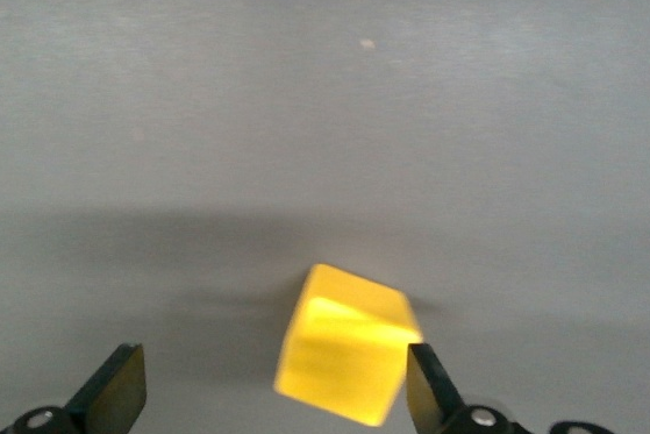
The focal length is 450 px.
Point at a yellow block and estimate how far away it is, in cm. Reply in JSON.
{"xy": [354, 326], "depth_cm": 19.2}
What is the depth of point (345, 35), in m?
0.224
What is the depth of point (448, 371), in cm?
24.6
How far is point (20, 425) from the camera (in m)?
0.105
